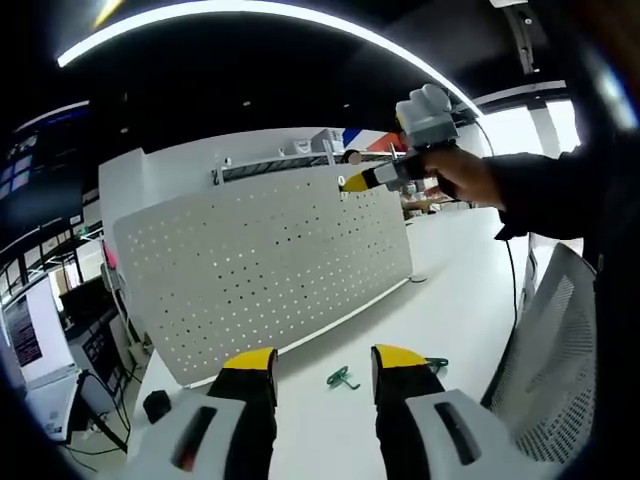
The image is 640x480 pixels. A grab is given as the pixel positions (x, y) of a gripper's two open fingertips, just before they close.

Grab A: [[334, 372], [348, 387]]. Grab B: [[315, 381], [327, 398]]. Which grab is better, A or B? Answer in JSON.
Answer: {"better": "A", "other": "misses"}

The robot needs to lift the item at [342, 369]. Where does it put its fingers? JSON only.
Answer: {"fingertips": [[326, 376], [357, 372]]}

